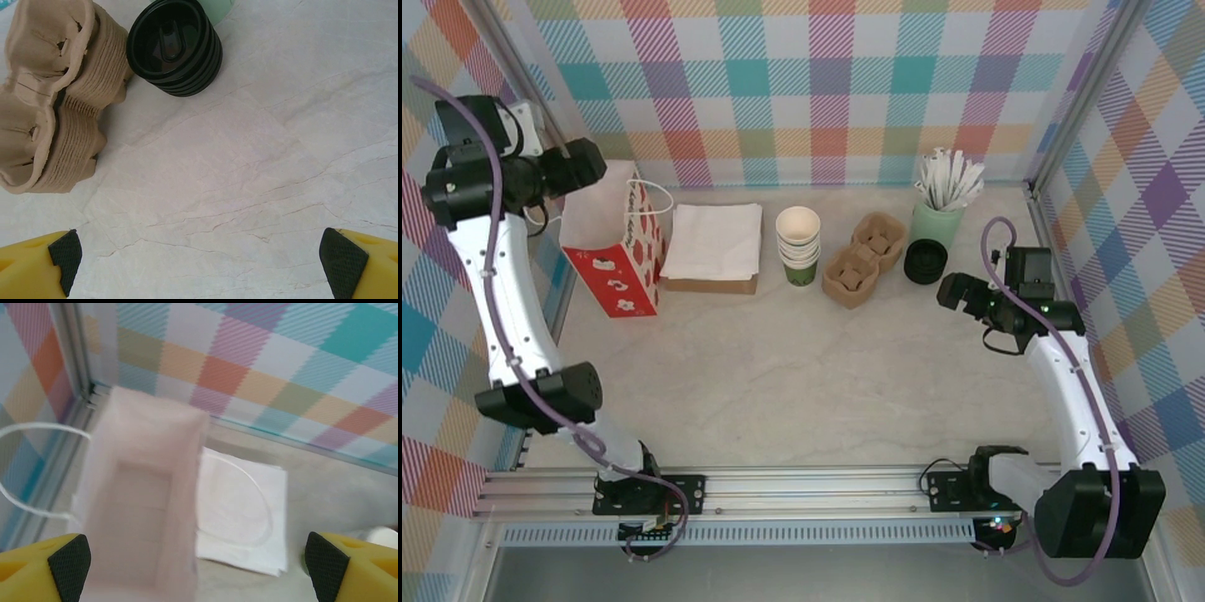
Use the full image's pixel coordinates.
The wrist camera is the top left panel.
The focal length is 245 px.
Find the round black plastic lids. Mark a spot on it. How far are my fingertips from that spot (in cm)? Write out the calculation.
Where the fingertips would meet: pixel (200, 242), depth ≈ 9.3 cm
Round black plastic lids: pixel (175, 46), depth ≈ 25.1 cm
Ahead = object depth - fingertip depth = 25.1 - 9.3 = 15.8 cm
Right of the fingertips ≈ -2.3 cm
Down from the fingertips ≈ -14.1 cm
Distance = sqrt(ahead^2 + right^2 + down^2) = sqrt(15.8^2 + (-2.3)^2 + (-14.1)^2) = 21.3 cm
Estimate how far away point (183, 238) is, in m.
0.274
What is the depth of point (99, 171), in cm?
32.7
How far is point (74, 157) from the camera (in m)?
0.259
